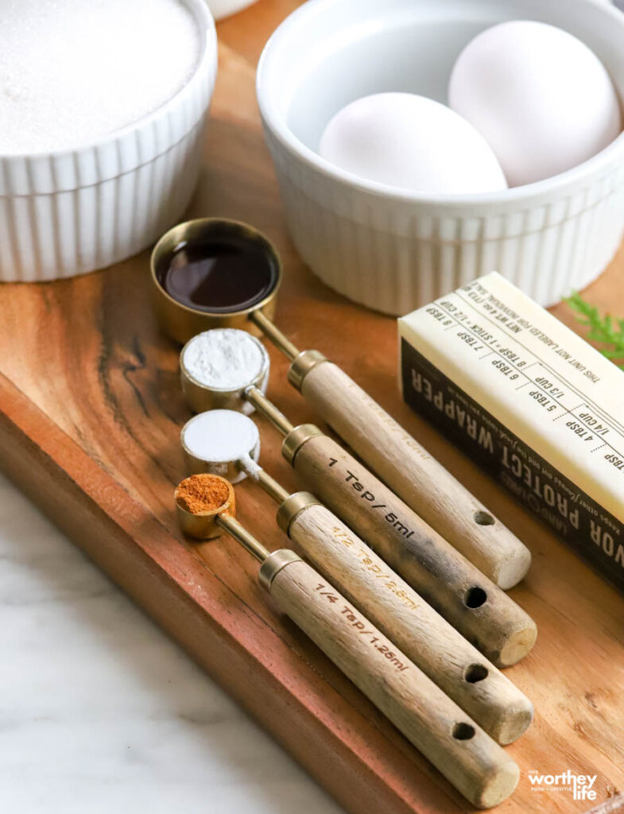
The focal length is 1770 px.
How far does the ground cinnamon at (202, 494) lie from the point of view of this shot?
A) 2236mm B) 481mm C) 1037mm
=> B
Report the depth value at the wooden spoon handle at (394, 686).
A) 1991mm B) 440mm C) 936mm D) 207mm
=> B
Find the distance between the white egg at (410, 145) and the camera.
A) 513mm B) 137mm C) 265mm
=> A
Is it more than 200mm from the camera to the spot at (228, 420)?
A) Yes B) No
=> A
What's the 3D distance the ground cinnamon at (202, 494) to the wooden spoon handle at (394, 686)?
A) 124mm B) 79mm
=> B
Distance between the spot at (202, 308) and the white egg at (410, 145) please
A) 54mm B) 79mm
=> B
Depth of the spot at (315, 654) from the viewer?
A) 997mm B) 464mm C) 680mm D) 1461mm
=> B
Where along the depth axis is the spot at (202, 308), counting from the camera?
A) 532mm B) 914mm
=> A
